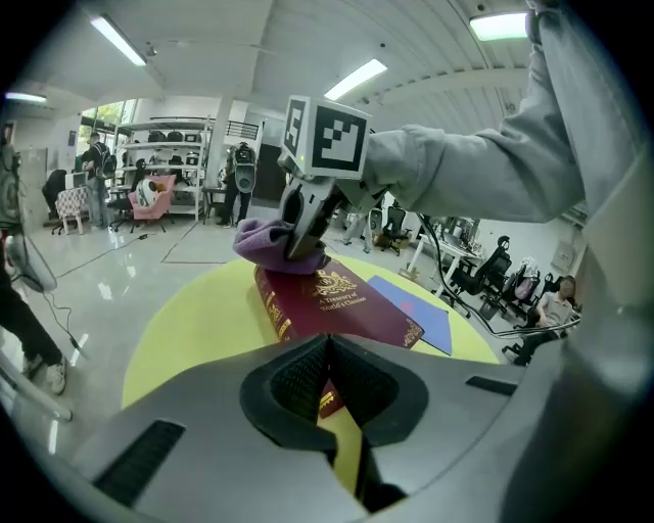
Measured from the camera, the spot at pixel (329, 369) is 10cm away.
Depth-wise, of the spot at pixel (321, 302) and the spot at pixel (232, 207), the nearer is the spot at pixel (321, 302).
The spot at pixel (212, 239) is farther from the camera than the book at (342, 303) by 180cm.
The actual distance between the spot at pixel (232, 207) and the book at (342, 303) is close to 320cm.
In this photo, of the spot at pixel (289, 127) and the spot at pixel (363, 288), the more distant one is the spot at pixel (363, 288).
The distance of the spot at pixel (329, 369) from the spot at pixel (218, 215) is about 390cm.
